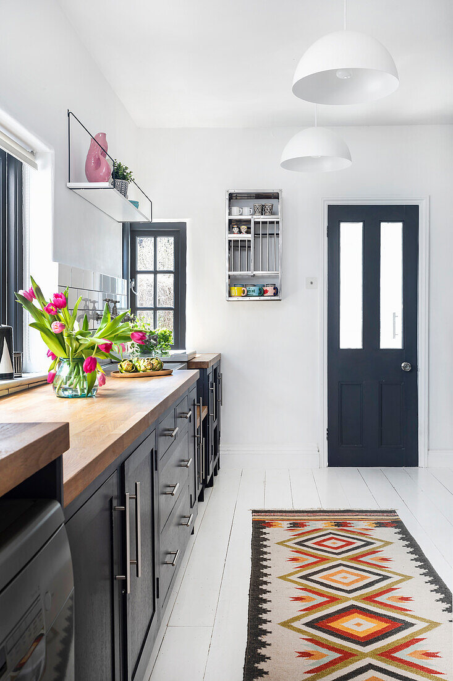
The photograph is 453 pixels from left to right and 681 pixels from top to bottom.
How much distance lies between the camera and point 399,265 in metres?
4.60

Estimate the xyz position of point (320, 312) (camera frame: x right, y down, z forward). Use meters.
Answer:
(0.77, -0.23, 4.61)

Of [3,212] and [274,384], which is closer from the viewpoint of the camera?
[3,212]

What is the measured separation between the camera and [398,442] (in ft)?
15.1

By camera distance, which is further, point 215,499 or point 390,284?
point 390,284

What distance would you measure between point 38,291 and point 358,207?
321cm

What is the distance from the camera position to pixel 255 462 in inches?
183

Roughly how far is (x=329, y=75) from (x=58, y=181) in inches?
56.6

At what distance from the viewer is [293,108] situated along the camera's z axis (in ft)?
13.8

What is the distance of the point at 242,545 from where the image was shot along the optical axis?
2.95m

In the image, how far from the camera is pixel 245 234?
4.49 meters

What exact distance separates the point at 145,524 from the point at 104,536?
466 millimetres

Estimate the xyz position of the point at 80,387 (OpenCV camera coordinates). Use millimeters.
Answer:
(-546, 175, 2094)

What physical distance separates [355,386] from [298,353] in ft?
1.79

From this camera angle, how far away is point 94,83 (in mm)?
3445

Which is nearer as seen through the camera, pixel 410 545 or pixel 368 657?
pixel 368 657

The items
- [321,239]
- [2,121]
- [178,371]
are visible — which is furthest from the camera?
[321,239]

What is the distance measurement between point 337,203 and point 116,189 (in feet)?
7.01

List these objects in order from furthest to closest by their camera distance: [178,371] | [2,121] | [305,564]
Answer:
[178,371] > [305,564] > [2,121]

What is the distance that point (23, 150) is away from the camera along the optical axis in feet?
8.35

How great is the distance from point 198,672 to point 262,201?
359 cm

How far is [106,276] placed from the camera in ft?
12.2

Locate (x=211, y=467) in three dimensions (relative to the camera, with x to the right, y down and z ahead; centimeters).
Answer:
(-11, 91, 399)
